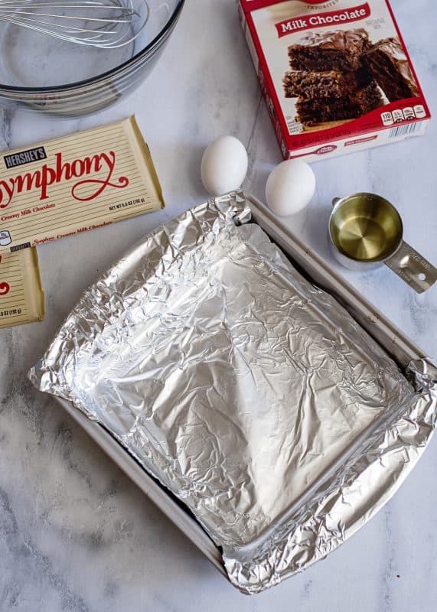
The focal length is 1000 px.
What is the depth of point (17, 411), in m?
0.837
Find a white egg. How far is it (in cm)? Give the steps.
Pixel: (223, 165)
Edges: (215, 195), (232, 136)
Size in pixels = √((232 − 215)² + (195 − 136)²) = 61 px
Actual size ≈ 5.2 cm
Distance from the camera = focal length × actual size / size in pixels = 1000 × 5.2 / 61 = 85.2 cm
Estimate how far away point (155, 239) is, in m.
0.814
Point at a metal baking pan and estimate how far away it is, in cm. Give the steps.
Pixel: (317, 278)
Edges: (146, 493), (342, 278)
Size in pixels = √((342 − 146)² + (493 − 278)²) = 291 px
Actual size ≈ 23.1 cm
Distance from the camera = focal length × actual size / size in pixels = 1000 × 23.1 / 291 = 79.4 cm
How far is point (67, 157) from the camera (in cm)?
86.6
